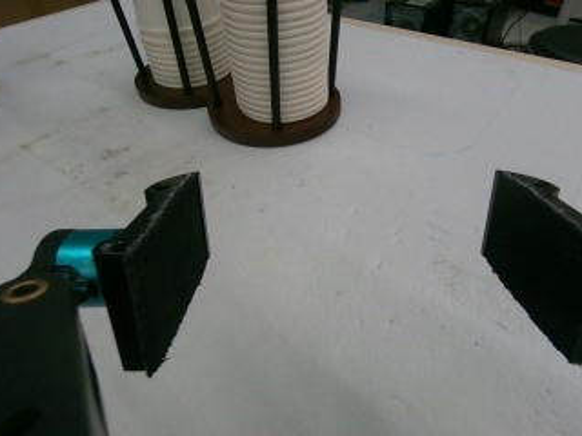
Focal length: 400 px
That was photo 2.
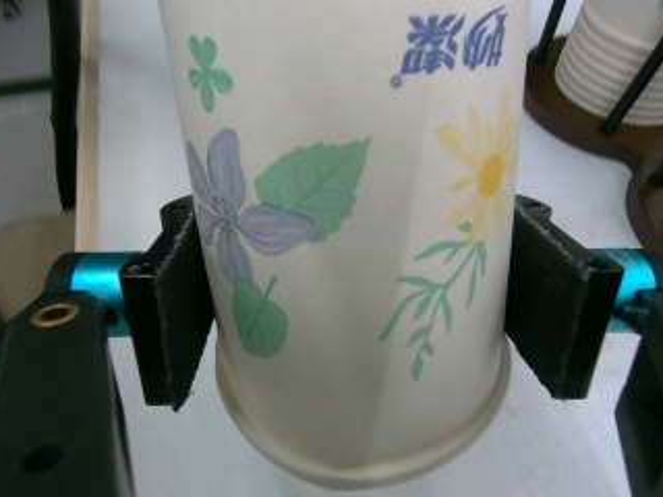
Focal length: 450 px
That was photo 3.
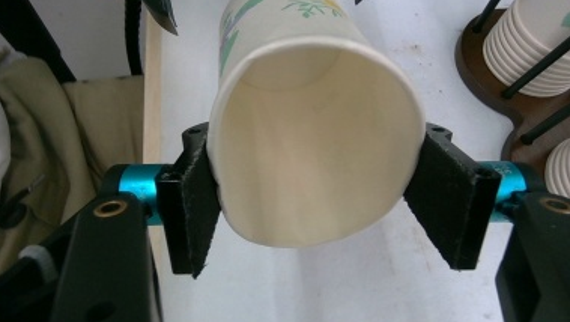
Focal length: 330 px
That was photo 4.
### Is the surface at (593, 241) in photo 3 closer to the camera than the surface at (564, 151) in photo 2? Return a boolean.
True

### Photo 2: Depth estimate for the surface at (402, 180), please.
24.8 centimeters

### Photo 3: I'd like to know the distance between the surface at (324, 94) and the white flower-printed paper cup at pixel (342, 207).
1.6 centimeters

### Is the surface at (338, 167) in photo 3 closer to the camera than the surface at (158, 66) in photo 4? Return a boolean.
True

